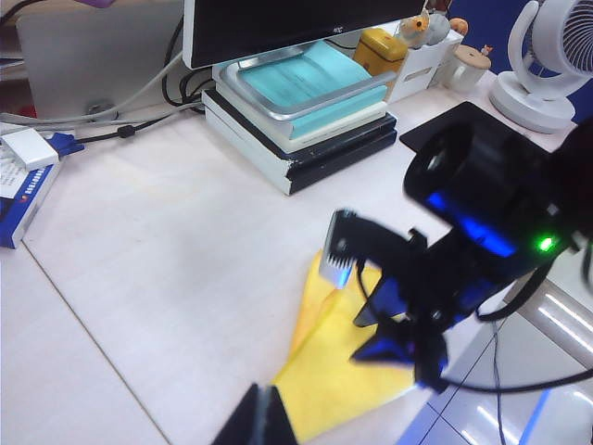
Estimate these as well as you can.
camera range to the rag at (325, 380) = 0.432 m
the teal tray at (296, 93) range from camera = 0.657 m
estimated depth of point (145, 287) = 0.478 m
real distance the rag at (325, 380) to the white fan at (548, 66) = 0.927 m
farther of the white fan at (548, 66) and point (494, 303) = the white fan at (548, 66)
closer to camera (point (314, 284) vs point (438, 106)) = point (314, 284)
